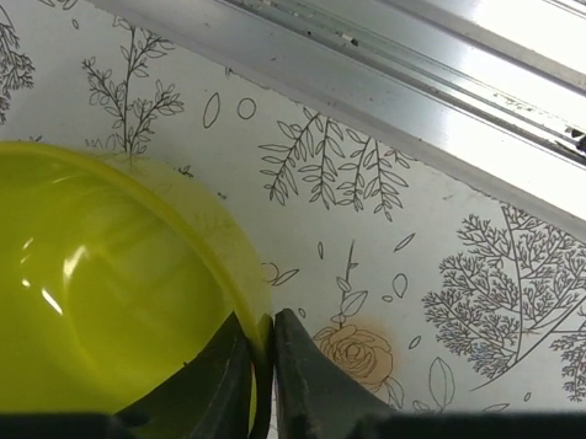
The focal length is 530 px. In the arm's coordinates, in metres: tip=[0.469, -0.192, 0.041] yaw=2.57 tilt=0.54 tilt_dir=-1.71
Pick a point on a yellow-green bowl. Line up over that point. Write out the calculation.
Yellow-green bowl: pixel (72, 261)
Where the gripper would land: (290, 265)
Offset right in the image ~ -0.068 m
Offset up in the image ~ 0.004 m
Image right, in the arm's axes = (cos(yaw), sin(yaw)) = (cos(2.57), sin(2.57)) = (-0.841, 0.541)
Image up, in the arm's axes = (-sin(yaw), cos(yaw)) = (-0.541, -0.841)
Move = offset right * image right + offset up * image up = -0.068 * (-0.841, 0.541) + 0.004 * (-0.541, -0.841) = (0.055, -0.040) m
New position = tip + move = (0.469, -0.192) + (0.055, -0.040) = (0.524, -0.232) m
Distance to move = sqrt(0.055**2 + (-0.040)**2) = 0.068 m
Already lined up (within 0.02 m)? 0.068 >= 0.02, so no
